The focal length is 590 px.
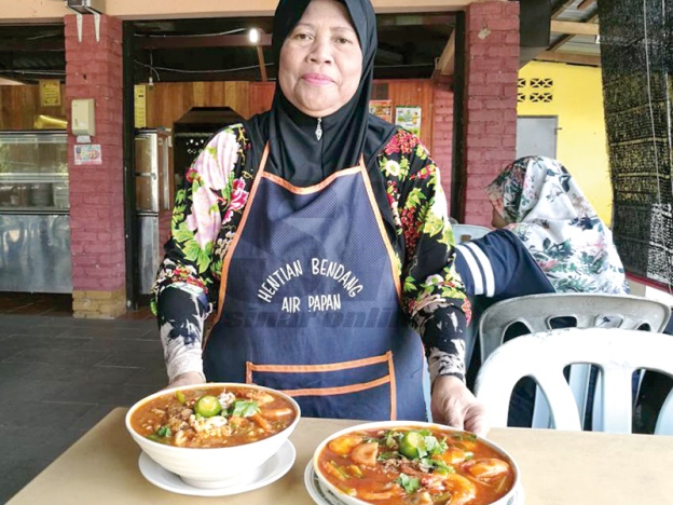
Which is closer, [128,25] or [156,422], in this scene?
[156,422]

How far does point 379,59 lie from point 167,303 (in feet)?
23.5

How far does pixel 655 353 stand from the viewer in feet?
4.29

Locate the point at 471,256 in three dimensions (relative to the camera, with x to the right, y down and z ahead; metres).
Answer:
(0.45, 0.01, 1.94)

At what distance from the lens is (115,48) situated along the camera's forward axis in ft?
16.5

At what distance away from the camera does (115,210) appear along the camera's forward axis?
5.17 meters

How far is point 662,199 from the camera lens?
7.79ft

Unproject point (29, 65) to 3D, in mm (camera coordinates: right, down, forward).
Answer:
(-4298, -2621, 8281)

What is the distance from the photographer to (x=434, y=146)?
7.80 m

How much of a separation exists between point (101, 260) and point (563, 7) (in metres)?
5.88

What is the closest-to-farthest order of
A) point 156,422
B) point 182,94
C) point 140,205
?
point 156,422 → point 140,205 → point 182,94

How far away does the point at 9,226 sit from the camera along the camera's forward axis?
5.82 metres

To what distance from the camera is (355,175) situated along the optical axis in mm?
1353

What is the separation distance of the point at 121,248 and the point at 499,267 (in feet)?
13.5

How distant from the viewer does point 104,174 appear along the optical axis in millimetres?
5023

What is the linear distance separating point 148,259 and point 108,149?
1.11 metres

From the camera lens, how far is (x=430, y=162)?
54.6 inches

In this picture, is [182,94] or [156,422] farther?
[182,94]

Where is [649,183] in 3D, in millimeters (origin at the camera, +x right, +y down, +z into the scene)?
(1310, -286, 2473)

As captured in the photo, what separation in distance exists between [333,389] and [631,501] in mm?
637

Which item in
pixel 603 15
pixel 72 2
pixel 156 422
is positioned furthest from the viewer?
pixel 72 2

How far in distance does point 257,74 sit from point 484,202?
15.0 feet

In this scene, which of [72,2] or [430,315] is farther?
[72,2]
